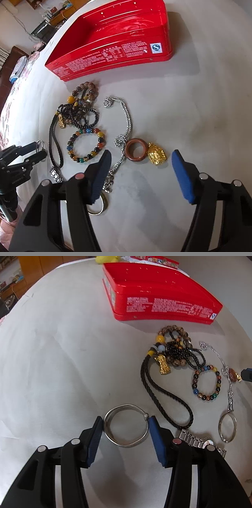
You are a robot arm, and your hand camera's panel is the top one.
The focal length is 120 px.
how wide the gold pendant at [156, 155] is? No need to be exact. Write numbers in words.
Nineteen millimetres.
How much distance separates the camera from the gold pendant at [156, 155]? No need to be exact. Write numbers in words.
One hundred thirty-eight millimetres.
